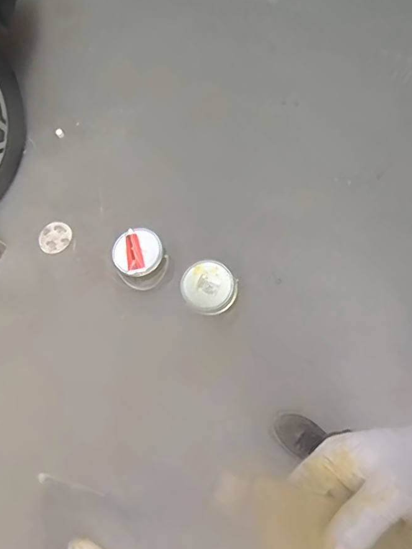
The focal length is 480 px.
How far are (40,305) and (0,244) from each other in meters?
0.26

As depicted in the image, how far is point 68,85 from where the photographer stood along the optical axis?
192.9cm

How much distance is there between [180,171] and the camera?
205.9 cm

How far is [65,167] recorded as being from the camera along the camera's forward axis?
6.074 ft

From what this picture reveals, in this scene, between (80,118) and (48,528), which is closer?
(48,528)

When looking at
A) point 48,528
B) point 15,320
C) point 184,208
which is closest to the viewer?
point 48,528

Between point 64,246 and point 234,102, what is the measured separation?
92.0 centimetres

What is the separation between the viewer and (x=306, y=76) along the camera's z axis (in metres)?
1.99

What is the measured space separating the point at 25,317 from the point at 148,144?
89.5cm

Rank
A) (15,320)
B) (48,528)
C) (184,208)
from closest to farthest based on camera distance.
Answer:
(48,528), (15,320), (184,208)

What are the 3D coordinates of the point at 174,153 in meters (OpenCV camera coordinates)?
(-0.134, -0.524, 2.098)

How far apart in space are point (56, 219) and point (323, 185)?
98.3 cm

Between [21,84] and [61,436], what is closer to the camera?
[61,436]

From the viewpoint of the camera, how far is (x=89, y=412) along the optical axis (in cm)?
165.4

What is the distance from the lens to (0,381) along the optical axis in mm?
1661

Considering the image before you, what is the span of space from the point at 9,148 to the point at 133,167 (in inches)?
18.35

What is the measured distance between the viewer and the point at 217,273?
140.6cm

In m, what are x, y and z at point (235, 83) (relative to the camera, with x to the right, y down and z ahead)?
(0.118, -0.770, 1.964)

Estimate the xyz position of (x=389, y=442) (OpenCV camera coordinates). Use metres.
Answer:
(0.125, 0.114, 0.324)

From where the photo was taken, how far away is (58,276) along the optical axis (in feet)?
5.65

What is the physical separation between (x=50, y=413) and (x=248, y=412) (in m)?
0.70

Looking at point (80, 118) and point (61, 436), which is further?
point (80, 118)

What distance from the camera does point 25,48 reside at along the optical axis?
1.83 m
